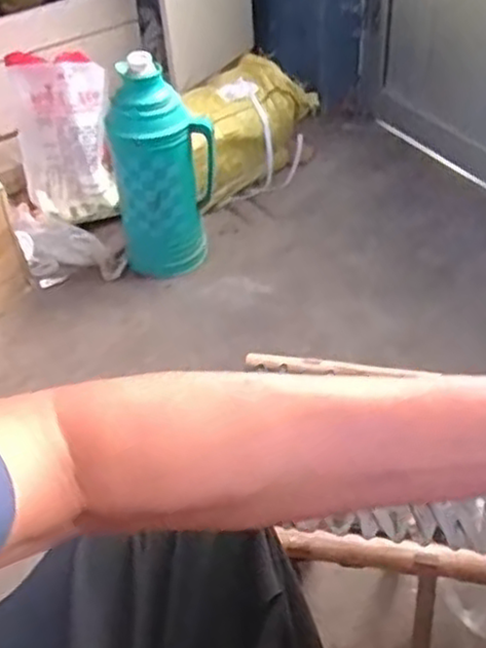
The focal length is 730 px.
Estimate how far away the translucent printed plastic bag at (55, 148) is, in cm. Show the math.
Endpoints: (53, 55), (83, 224)
True size ≈ 31.5 cm
Size in pixels = sqrt((83 - 53)^2 + (224 - 55)^2) = 172 px
Depth = focal length * true size / size in pixels = 730 * 31.5 / 172 = 133.7 cm
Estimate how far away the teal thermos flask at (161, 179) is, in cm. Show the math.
Endpoints: (142, 50), (181, 275)
True size ≈ 38.7 cm
Size in pixels = sqrt((181 - 142)^2 + (275 - 50)^2) = 228 px
Depth = focal length * true size / size in pixels = 730 * 38.7 / 228 = 123.9 cm
